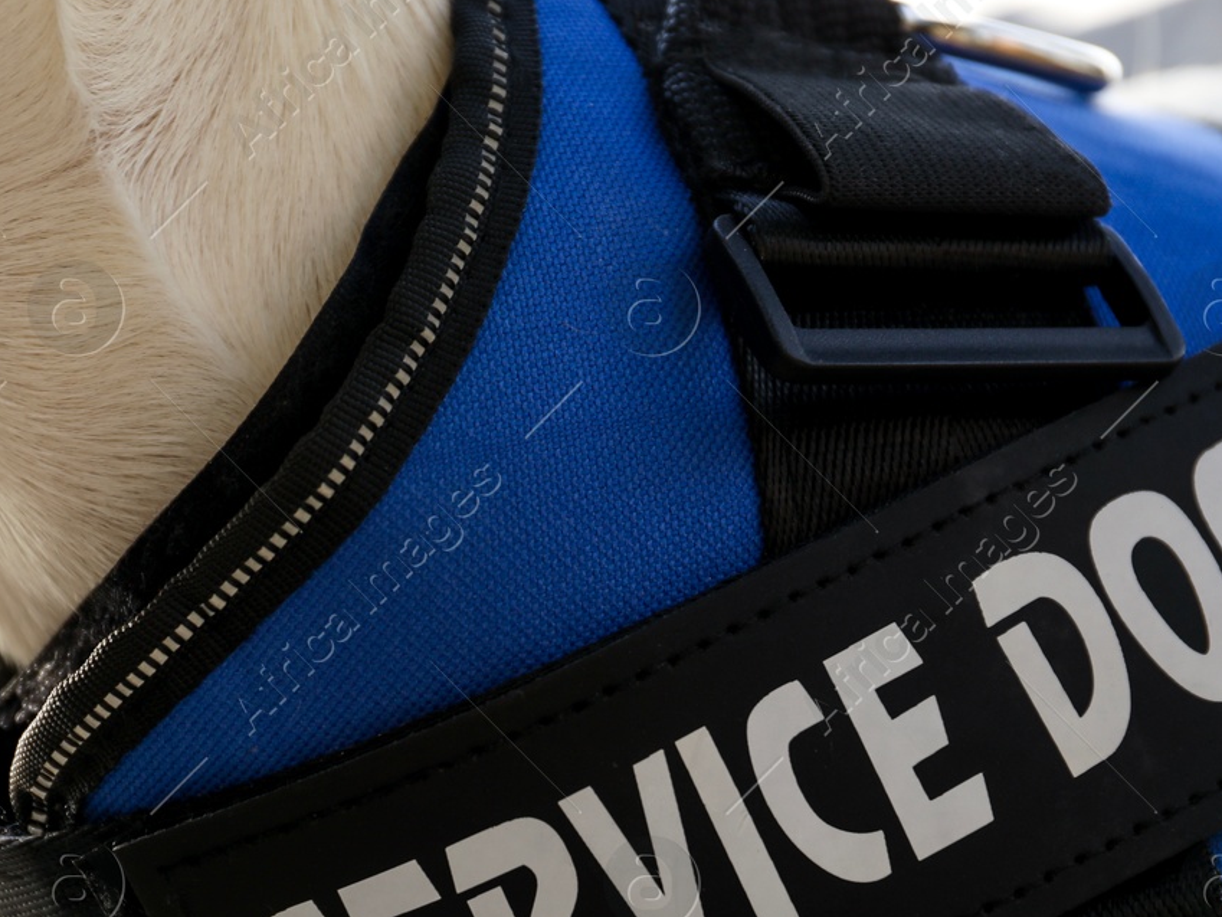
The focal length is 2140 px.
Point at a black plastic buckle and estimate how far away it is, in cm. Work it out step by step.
Pixel: (959, 347)
Edge pixels: (733, 315), (1185, 343)
Apparent size = √((1185 - 733)² + (343 - 315)²) = 453 px
Physical size ≈ 5.3 cm
Distance = focal length × physical size / apparent size = 2140 × 5.3 / 453 = 25.0 cm
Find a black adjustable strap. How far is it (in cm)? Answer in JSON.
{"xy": [854, 167], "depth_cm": 25.4}
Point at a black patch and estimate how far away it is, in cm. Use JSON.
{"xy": [831, 760], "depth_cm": 24.5}
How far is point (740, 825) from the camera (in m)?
0.244
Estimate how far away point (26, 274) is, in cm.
26.3
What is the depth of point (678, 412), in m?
0.249
